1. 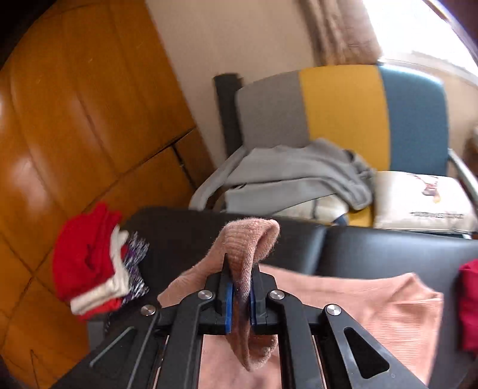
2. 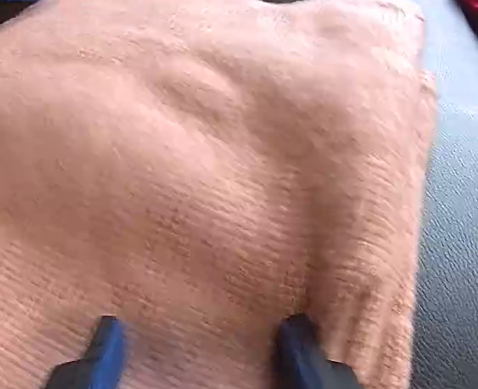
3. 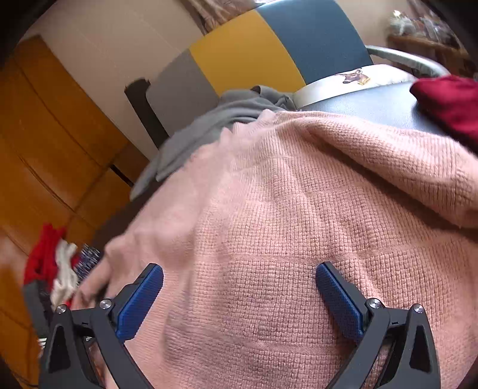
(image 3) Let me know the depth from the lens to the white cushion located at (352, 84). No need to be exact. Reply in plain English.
About 39 centimeters.
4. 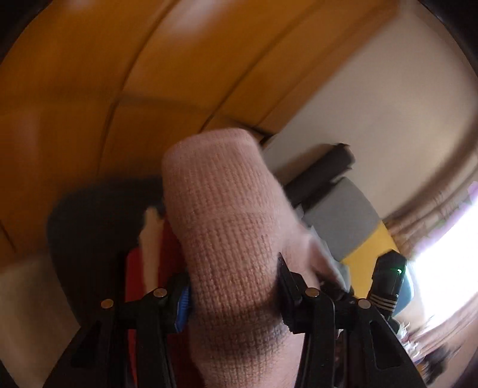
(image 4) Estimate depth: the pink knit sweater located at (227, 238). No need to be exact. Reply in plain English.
Roughly 10 centimeters.
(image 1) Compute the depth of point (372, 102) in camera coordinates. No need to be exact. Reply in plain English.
Maybe 51 centimeters.
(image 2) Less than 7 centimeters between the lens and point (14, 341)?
no
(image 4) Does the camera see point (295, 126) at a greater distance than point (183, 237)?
yes
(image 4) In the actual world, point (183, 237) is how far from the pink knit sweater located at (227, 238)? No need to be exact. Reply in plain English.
3 centimeters
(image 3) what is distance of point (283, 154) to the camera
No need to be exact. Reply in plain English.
Its depth is about 19 centimeters.
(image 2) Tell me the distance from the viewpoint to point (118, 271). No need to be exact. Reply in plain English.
The camera is 12 centimeters from point (118, 271).
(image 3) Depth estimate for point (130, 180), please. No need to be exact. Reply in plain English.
Roughly 115 centimeters from the viewpoint.
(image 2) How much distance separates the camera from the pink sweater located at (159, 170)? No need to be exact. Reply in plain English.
It's roughly 13 centimeters from the lens.
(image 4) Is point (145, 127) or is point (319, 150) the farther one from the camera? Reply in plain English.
I'd go with point (319, 150).
